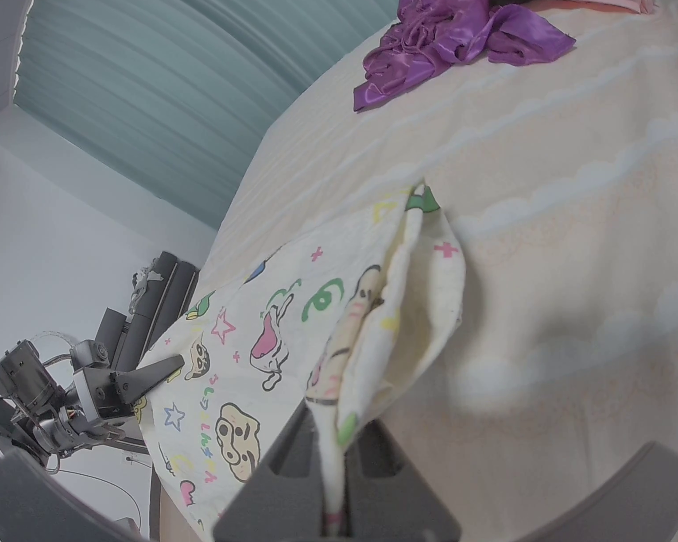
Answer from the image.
### Point (164, 86) or point (493, 292): which one is nearer the camera?
It looks like point (493, 292) is nearer.

### What's the camera's distance to point (167, 396)?
Around 14.6 centimetres.

### What's the camera depth reading for point (125, 194)?
That's 142.3 centimetres.

### Guess how far point (312, 476) is from the lens.
I'd say 4.5 centimetres.

### Can you tell how far point (142, 144) is from the camera?
Somewhere near 127.5 centimetres.

### camera to point (158, 112) distance pls
Approximately 111.4 centimetres.

